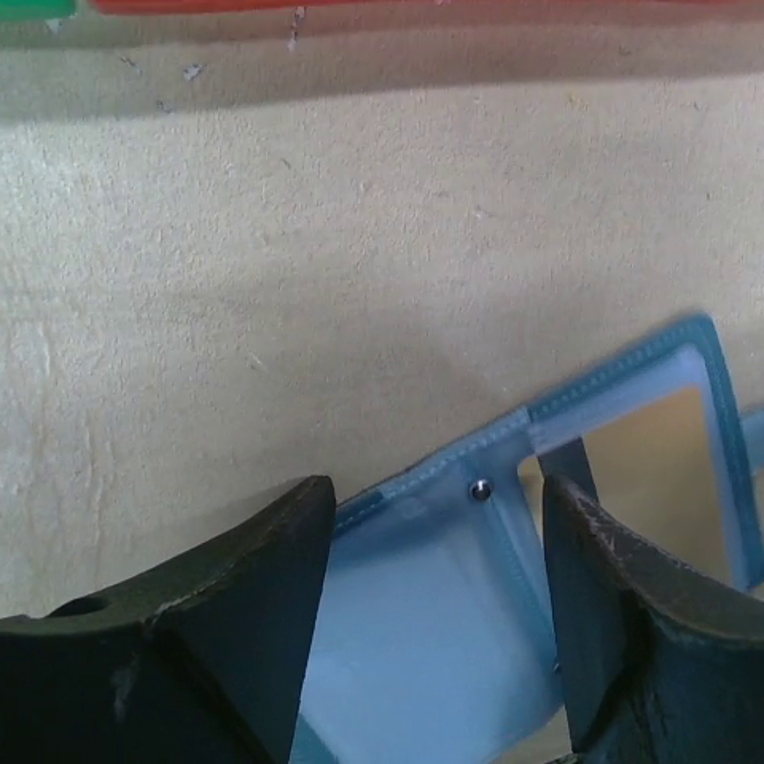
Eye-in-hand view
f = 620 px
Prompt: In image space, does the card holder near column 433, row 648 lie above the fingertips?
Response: No.

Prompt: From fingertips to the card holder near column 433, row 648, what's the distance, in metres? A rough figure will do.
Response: About 0.06 m straight-line.

